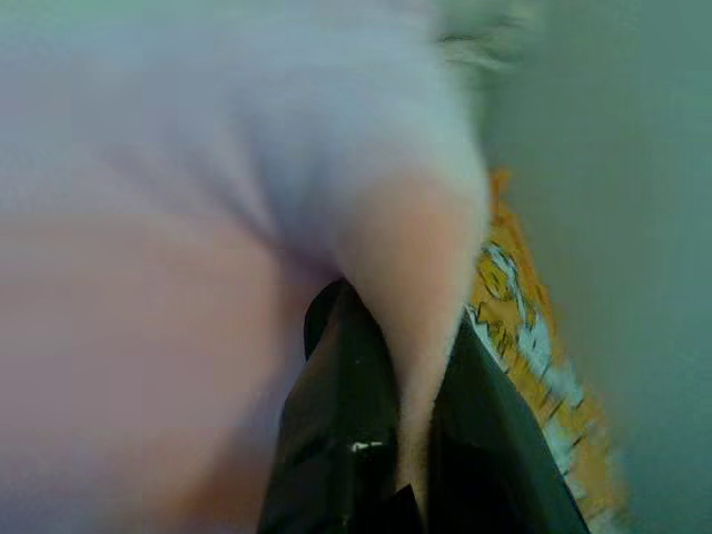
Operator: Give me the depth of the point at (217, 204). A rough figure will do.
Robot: 10 centimetres.
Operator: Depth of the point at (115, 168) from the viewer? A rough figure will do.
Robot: 10 centimetres.
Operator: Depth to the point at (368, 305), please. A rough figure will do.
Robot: 7 centimetres.
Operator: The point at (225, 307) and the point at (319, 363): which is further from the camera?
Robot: The point at (225, 307).
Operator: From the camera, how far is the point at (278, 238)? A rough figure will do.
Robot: 10 centimetres.
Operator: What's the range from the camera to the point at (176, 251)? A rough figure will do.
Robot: 10 centimetres.
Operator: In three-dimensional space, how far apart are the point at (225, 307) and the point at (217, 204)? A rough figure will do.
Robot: 2 centimetres.
